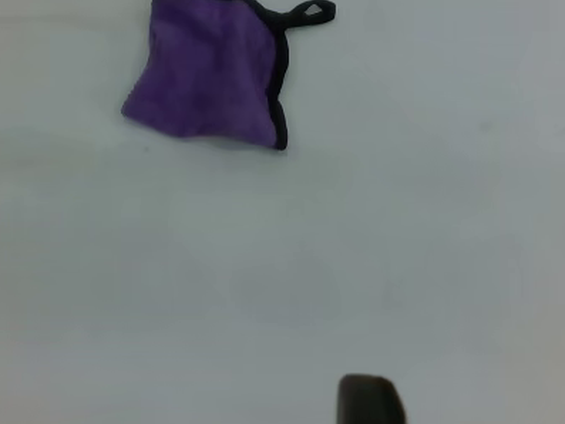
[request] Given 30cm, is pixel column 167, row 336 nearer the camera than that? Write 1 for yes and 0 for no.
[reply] 0
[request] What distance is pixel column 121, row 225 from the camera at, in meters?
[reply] Estimated at 0.521m.
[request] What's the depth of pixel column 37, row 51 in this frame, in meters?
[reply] 0.579m from the camera.
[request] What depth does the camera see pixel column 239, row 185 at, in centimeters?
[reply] I'd say 53.9cm.
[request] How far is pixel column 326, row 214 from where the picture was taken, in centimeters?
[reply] Roughly 53.4cm.
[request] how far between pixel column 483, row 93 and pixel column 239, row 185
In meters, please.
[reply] approx 0.177m
